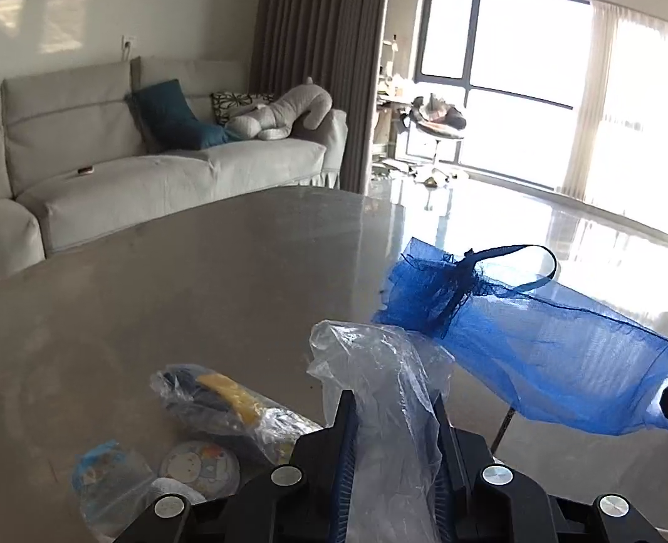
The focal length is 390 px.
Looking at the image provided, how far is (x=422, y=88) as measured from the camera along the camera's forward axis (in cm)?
378.6

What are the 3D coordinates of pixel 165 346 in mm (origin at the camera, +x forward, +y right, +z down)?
(349, -168, 69)

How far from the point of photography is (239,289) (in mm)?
460

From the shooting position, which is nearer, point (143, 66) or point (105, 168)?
point (105, 168)

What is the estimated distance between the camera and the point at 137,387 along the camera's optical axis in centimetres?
29.3

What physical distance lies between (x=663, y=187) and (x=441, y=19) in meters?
2.83

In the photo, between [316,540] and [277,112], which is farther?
[277,112]

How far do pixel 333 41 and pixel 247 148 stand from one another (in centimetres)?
106.3

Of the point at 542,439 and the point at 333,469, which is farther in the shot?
the point at 542,439

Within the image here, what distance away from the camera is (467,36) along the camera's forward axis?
3.31 meters

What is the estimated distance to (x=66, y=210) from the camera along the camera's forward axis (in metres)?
1.00

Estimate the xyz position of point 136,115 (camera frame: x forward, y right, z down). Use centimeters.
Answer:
(166.7, -101.7, -80.3)

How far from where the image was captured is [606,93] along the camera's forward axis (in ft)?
8.60

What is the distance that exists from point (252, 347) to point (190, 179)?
121.9 cm

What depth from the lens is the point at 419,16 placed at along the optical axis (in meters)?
3.45

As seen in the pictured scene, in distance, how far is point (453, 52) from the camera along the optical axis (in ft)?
11.39

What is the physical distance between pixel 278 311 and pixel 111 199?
3.394ft
